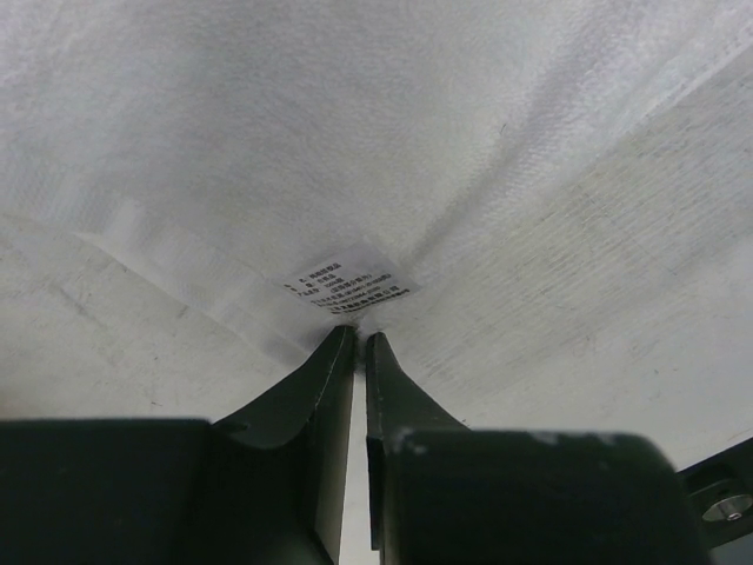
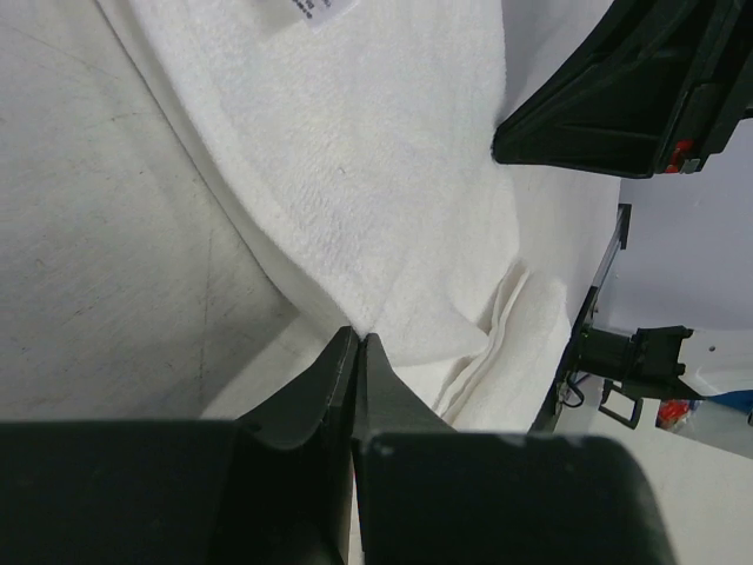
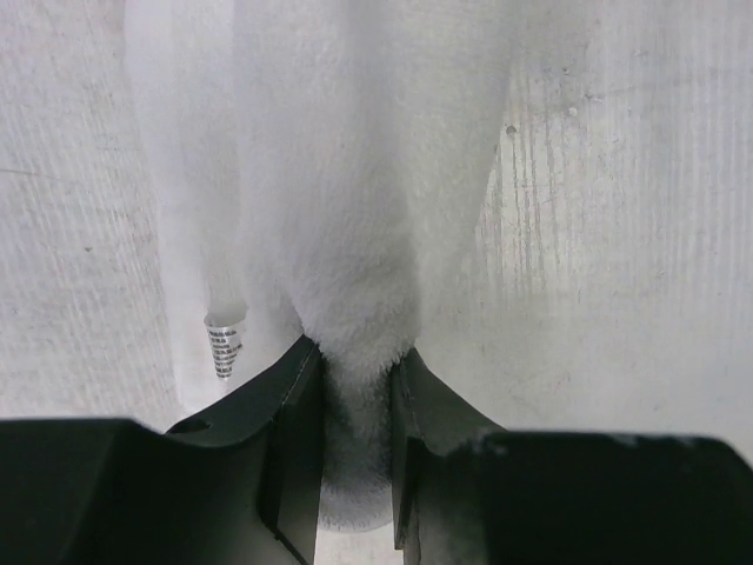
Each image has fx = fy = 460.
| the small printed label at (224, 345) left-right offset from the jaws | left: 0.048 m |
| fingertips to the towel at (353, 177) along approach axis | 0.020 m |
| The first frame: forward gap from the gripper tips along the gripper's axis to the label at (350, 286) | 0.009 m |
